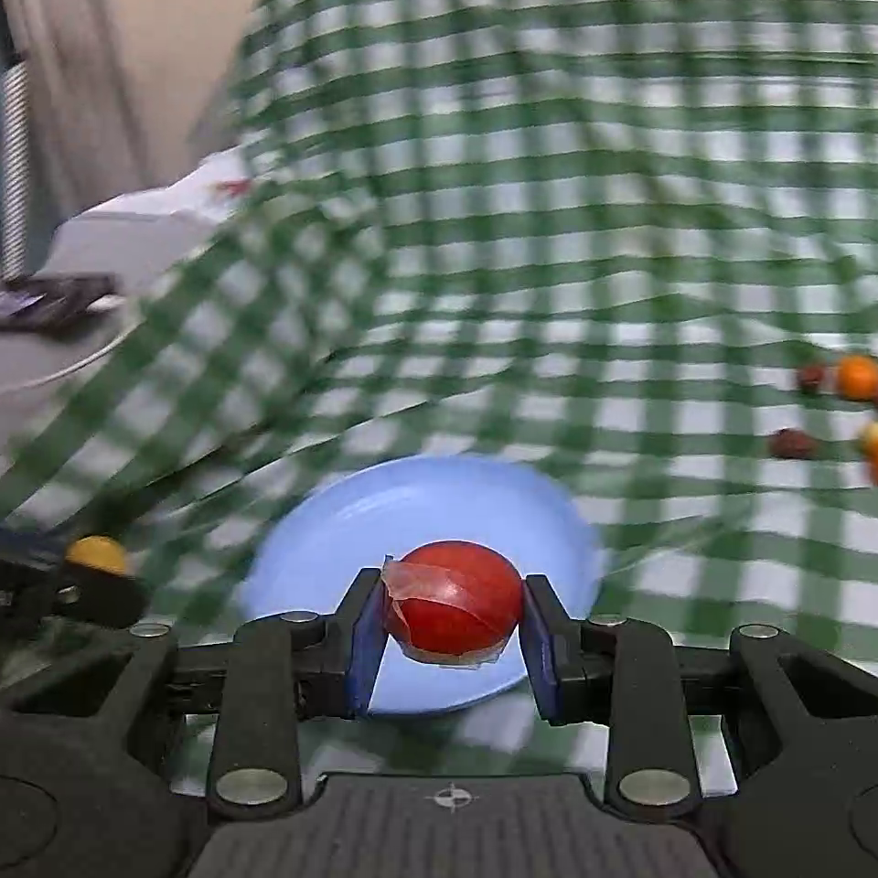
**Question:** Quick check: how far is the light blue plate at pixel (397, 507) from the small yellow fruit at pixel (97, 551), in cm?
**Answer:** 25.5 centimeters

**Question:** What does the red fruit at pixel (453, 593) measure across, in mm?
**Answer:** 25 millimeters

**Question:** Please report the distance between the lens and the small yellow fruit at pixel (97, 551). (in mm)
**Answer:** 211 millimeters

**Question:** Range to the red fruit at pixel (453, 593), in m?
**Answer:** 0.128 meters

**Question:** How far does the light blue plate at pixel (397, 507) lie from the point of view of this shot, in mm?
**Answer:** 451 millimeters

